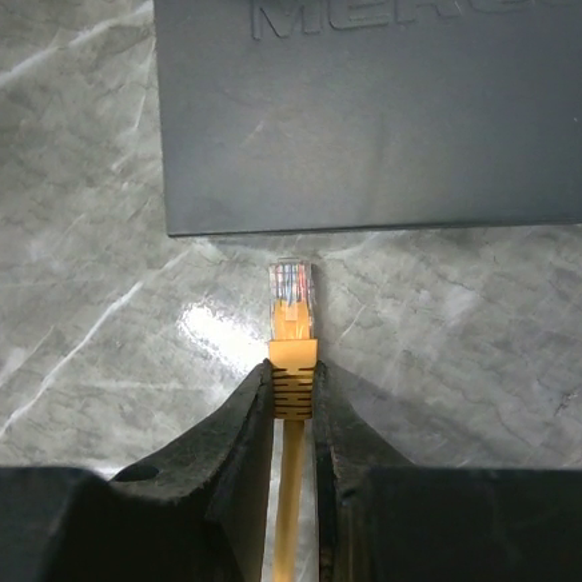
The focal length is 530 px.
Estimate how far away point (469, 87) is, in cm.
11.0
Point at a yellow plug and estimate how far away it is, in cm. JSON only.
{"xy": [294, 345], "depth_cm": 14.0}
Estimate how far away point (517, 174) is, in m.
0.111
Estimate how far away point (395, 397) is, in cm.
15.0
